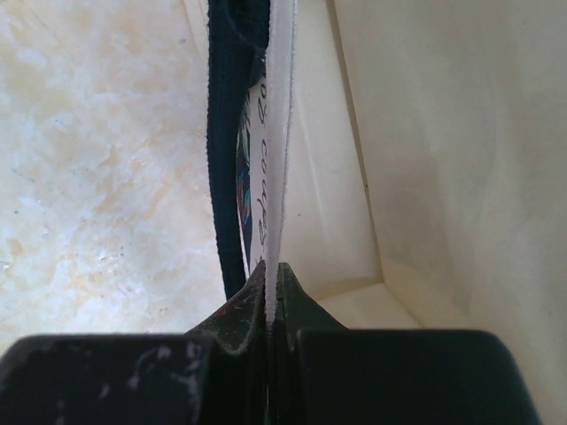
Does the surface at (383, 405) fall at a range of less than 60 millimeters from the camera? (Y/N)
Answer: Y.
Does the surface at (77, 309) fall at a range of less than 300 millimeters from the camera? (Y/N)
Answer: N.
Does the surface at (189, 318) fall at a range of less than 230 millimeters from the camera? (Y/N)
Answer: N.
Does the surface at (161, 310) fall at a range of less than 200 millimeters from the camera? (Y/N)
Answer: N.
